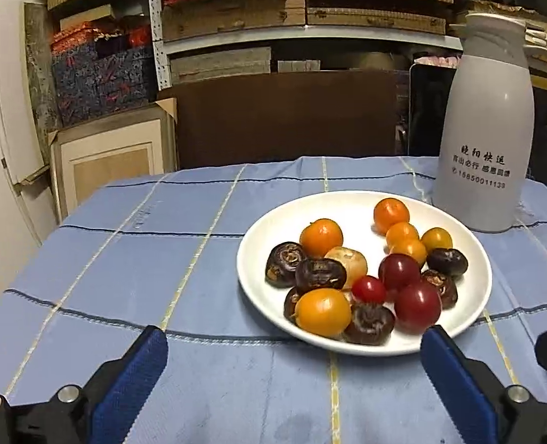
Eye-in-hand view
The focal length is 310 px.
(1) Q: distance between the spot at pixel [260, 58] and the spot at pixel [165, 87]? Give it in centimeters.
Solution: approx 38.4 cm
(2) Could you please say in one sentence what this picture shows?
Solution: A white bowl of small round fruits and dark, wrinkled items sits on a cloth-covered table beside a tall jug, with gripper fingers at the bottom edge.
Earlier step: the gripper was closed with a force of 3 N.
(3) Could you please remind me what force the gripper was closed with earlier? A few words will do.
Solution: A force of 3 N.
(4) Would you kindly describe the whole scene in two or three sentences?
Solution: A table covered with a blue cloth with yellow and dark lines holds a white bowl of orange, red and dark round items, with a tall grey jug to its right. Behind the table are shelves with boxes and a framed panel leaning on the left. Dark gripper fingers with blue pads reach in from the bottom of the view.
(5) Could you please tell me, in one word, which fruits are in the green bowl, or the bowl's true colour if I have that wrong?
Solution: White
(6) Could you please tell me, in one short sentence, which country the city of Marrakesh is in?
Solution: Marrakesh is in Morocco.
